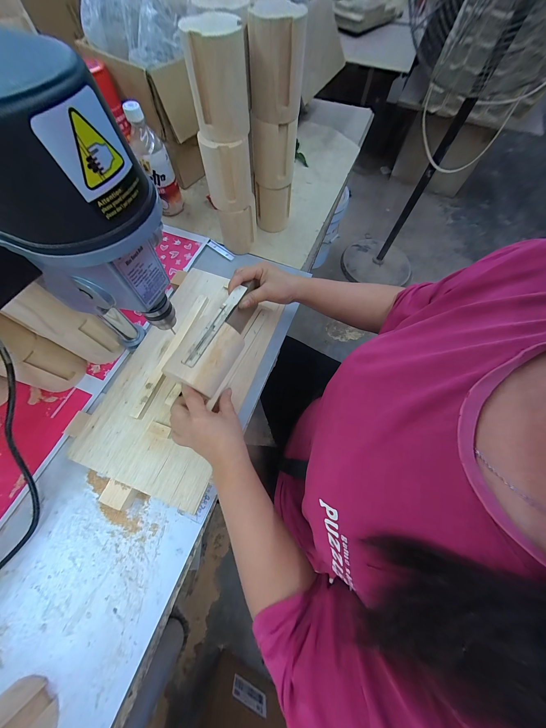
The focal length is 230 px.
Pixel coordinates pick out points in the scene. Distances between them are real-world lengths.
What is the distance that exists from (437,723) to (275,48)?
62.7 cm

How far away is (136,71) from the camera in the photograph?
432 mm

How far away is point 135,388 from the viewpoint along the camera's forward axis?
373mm

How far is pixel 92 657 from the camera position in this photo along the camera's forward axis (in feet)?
0.907

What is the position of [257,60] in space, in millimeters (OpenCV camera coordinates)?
(-21, -419, 319)

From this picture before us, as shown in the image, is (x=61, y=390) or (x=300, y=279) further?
(x=61, y=390)

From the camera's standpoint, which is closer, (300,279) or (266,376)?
(300,279)

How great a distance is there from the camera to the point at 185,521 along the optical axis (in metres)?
0.331

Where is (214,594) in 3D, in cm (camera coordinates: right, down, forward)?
(-20.8, 82.8, 82.8)

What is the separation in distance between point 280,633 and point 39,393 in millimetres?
493

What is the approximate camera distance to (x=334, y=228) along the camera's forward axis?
119.5 centimetres

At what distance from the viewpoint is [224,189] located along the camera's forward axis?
404 mm

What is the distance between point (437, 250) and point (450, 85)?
84.9 cm

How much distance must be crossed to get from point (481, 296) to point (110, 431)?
476 millimetres

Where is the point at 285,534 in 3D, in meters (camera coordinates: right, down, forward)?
(0.014, 0.188, 0.254)

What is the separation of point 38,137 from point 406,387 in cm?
26.0

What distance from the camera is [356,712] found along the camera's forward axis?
0.142m

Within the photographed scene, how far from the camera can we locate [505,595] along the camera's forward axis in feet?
0.329

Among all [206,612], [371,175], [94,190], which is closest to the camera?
[94,190]

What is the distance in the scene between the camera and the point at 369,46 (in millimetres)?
1123

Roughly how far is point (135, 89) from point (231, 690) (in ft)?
4.856

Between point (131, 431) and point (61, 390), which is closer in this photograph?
point (131, 431)

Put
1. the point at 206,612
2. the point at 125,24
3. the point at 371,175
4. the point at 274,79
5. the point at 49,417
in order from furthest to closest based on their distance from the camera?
1. the point at 371,175
2. the point at 206,612
3. the point at 125,24
4. the point at 49,417
5. the point at 274,79
